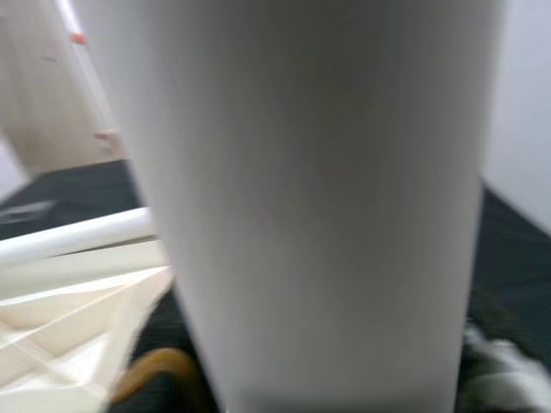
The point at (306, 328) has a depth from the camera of 6.0 centimeters.
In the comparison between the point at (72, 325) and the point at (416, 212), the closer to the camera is the point at (416, 212).
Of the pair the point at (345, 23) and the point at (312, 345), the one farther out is the point at (312, 345).
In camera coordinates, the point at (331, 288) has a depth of 5.6 centimeters.
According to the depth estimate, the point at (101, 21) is 4.5 centimeters from the camera.
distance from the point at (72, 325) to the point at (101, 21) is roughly 30.5 centimeters
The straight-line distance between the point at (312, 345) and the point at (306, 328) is 0.5 centimeters.
